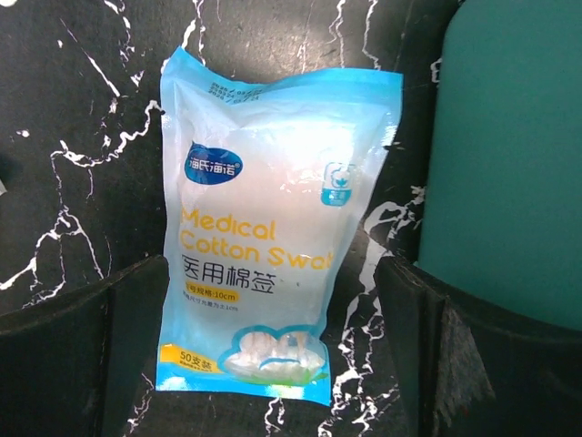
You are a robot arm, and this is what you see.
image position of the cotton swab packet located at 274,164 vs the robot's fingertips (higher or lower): higher
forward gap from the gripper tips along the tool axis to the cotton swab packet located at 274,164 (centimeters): 2
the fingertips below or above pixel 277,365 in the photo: above
